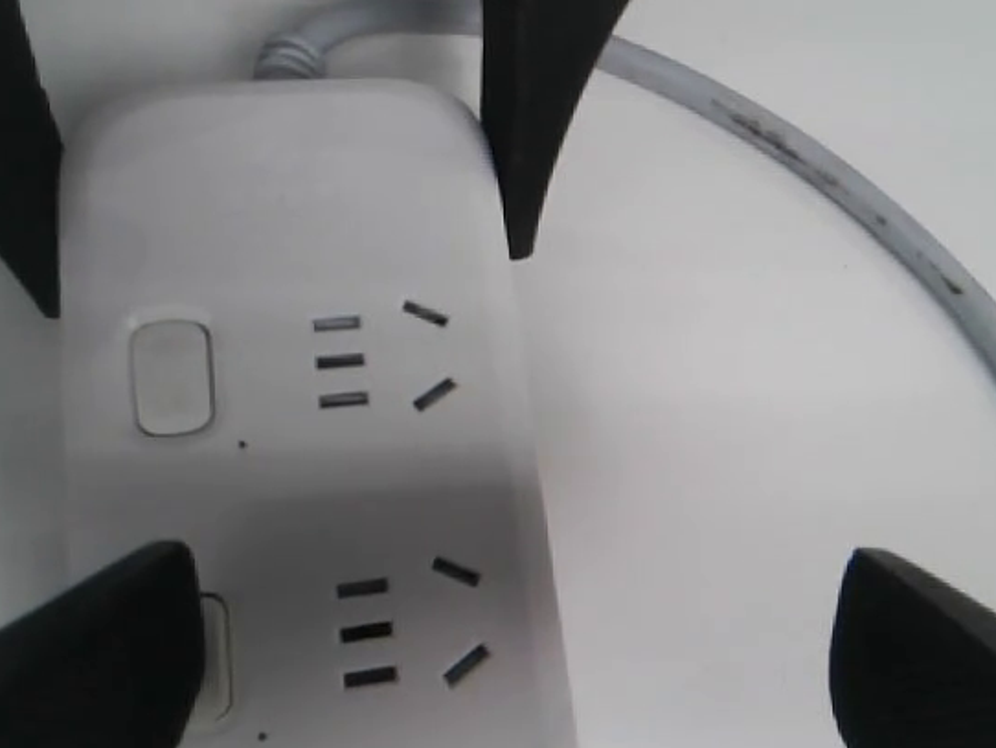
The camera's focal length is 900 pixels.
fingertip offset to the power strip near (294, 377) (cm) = 3.3 to the left, 2.9 up, 3.0 forward
